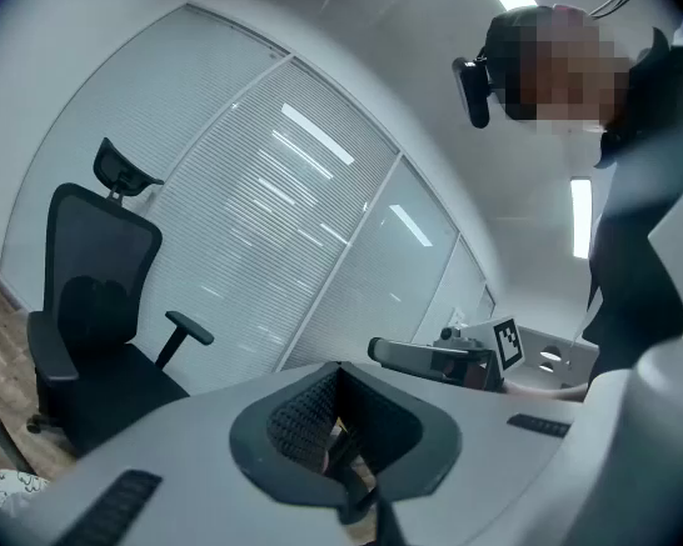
| the surface at (203,150) distance from the surface at (462,240) | 8 feet |
| the surface at (320,139) distance from the surface at (497,271) | 10 feet |
| the surface at (467,140) distance from the surface at (359,268) | 6 feet |
| viewer distance to the surface at (467,140) | 5 feet |
| farther from lens, the surface at (203,150) or the surface at (359,268) | The surface at (359,268) |
